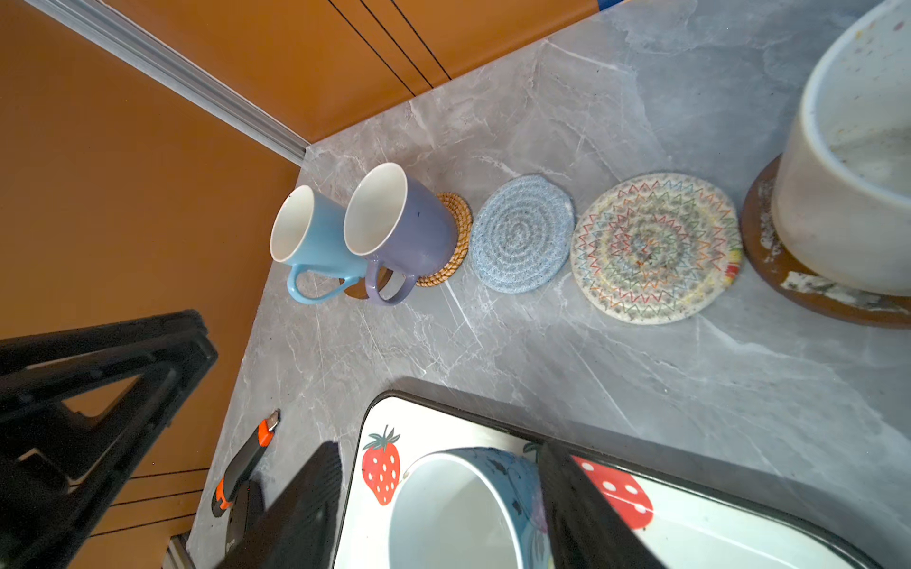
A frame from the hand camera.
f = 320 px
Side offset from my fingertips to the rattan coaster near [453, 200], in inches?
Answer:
0.6 in right
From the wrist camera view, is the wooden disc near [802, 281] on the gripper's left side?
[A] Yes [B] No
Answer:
[B]
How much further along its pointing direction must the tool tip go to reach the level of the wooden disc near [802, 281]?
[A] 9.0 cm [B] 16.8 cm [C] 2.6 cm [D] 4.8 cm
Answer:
[A]
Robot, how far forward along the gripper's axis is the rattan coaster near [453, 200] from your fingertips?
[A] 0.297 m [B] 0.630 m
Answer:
[A]
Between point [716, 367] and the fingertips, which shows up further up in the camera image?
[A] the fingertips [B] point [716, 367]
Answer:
[B]
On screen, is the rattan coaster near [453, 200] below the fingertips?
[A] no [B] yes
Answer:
[A]
